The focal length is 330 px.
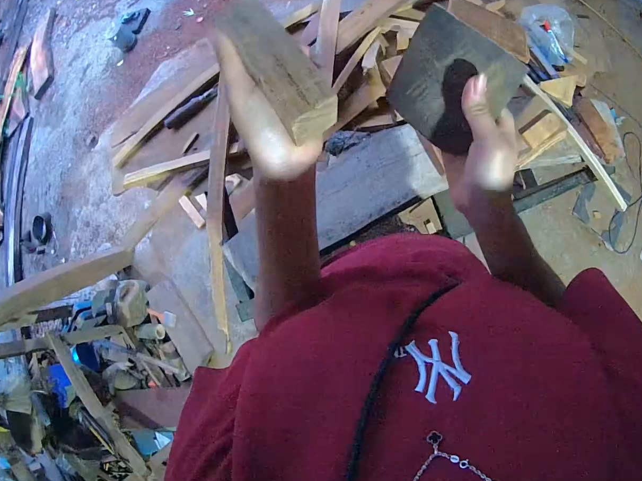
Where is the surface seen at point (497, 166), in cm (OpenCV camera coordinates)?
(12.3, -5.2, 20.0)

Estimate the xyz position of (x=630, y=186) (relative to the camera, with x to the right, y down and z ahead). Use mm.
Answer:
(1780, -299, 1229)

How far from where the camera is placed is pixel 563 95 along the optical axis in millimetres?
586

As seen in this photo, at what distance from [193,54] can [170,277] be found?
1.37 meters

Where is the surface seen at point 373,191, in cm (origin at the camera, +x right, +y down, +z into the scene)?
(10.9, -10.3, 67.4)

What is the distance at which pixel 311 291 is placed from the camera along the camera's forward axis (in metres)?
0.29

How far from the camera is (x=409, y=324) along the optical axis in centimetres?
24.0

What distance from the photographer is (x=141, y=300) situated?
146.0 centimetres

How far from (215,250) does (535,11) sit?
3.635 ft

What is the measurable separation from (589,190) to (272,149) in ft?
5.86

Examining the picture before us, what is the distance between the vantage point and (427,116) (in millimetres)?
232

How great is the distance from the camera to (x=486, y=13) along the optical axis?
0.65 meters

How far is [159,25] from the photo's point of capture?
1.80 meters

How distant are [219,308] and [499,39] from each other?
0.97 m

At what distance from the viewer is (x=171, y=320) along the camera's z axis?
4.938 ft

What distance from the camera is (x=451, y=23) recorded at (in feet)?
0.58

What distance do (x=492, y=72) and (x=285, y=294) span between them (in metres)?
0.24
